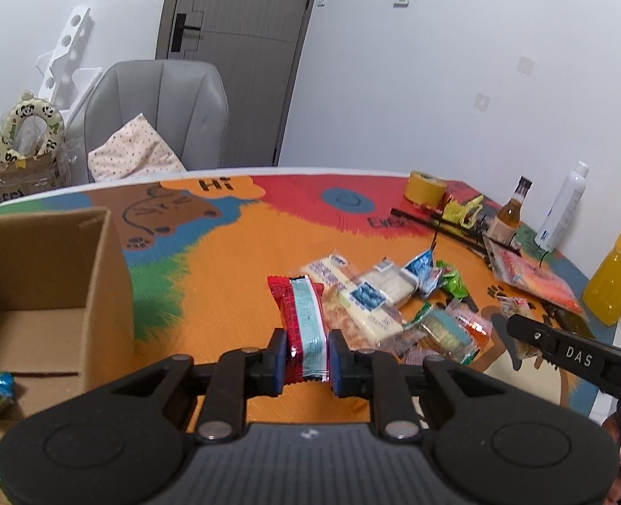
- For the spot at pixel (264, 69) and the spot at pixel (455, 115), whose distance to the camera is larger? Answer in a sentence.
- Of the spot at pixel (264, 69) and the spot at pixel (455, 115), the one sitting further away is the spot at pixel (264, 69).
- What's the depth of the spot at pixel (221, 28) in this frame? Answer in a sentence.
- In camera coordinates, the spot at pixel (221, 28) has a depth of 145.2 cm.
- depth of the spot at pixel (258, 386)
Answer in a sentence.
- Judging by eye, the spot at pixel (258, 386) is 9.7 cm from the camera.
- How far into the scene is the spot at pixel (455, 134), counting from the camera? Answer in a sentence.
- The image puts the spot at pixel (455, 134) at a depth of 94.9 cm.
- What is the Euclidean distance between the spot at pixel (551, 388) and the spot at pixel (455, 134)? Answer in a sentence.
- The distance from the spot at pixel (551, 388) to the spot at pixel (455, 134) is 89.7 cm.
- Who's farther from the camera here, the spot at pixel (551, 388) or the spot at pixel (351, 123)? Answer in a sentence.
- Of the spot at pixel (551, 388) and the spot at pixel (351, 123), the one with the larger depth is the spot at pixel (351, 123).
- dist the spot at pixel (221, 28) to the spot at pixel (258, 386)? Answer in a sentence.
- The real-world distance between the spot at pixel (221, 28) and the spot at pixel (258, 386) is approximately 196.3 cm.
